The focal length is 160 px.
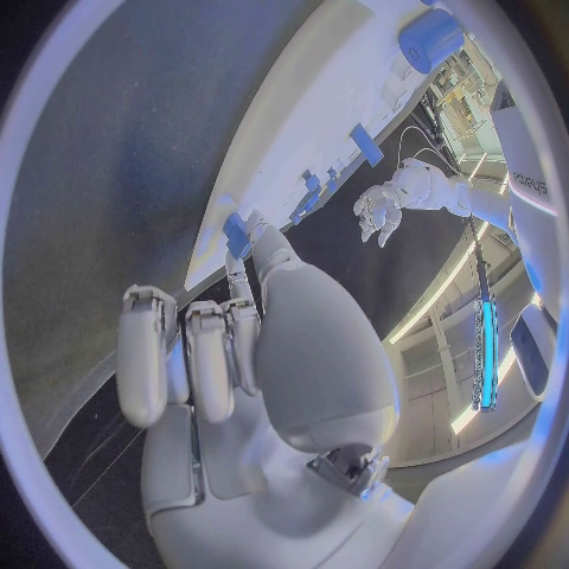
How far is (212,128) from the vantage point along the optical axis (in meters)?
0.052

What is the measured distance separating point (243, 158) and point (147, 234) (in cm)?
6.0

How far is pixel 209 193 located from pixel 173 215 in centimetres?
2.4

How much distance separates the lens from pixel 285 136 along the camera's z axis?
6.6cm

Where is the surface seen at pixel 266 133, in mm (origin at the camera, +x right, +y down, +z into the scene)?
(-6, -55, 61)

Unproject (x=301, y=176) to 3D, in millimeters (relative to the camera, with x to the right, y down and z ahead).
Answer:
(20, -79, 134)

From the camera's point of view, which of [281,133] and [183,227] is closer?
[281,133]

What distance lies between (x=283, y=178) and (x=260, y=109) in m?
0.055

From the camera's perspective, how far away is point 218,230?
0.124 meters

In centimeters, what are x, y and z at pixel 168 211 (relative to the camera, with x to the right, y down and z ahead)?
(-5.8, -3.0, 6.9)

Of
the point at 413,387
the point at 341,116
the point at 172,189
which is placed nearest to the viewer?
the point at 172,189

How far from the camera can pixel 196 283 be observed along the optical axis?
17.4 cm

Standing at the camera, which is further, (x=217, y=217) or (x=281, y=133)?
(x=217, y=217)

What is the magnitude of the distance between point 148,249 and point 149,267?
17 millimetres

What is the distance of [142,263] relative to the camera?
7.8 cm

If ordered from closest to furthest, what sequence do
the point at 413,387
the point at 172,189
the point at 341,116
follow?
the point at 172,189 < the point at 341,116 < the point at 413,387

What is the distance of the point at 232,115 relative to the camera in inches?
2.12

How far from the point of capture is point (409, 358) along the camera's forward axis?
2165 mm

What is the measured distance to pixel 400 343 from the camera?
2320 mm

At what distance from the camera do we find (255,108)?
5.5cm

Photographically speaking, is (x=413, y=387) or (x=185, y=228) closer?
(x=185, y=228)

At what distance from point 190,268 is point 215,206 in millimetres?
67
